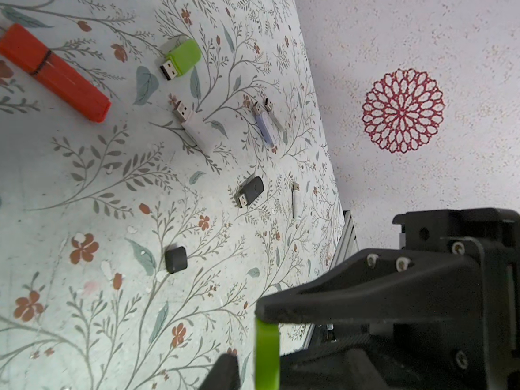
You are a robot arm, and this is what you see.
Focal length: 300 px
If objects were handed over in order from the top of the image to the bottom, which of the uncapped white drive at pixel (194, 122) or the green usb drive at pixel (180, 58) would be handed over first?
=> the green usb drive
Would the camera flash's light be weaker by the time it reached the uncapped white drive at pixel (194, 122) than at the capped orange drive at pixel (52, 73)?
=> yes
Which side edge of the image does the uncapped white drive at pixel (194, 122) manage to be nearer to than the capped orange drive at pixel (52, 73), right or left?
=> right
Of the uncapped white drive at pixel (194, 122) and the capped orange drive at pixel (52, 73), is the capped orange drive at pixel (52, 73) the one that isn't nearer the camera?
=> no
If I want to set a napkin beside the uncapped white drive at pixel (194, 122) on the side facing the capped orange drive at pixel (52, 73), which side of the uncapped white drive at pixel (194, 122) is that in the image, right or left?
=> left
